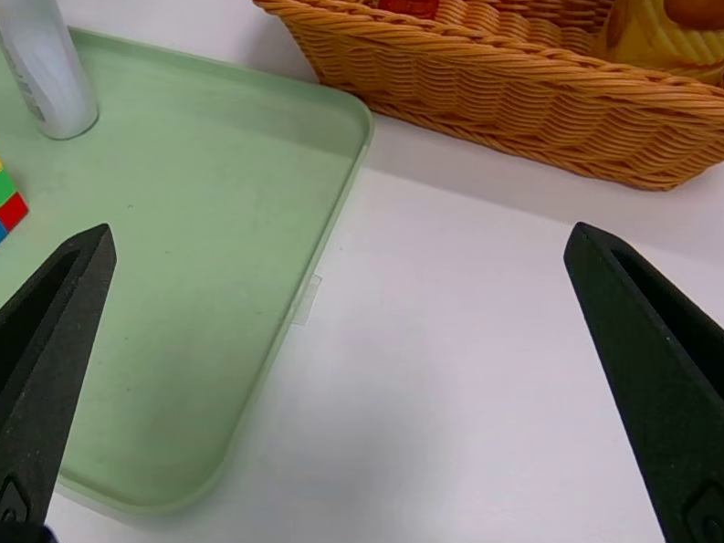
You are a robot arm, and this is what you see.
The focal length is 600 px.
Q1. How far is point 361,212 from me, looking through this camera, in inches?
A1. 13.6 inches

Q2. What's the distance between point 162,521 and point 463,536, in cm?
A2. 12.3 centimetres

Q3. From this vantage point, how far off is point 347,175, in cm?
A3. 35.5 centimetres

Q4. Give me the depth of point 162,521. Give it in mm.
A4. 236 millimetres

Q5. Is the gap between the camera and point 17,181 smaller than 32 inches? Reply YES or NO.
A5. YES

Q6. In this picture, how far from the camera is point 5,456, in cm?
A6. 7.0 centimetres

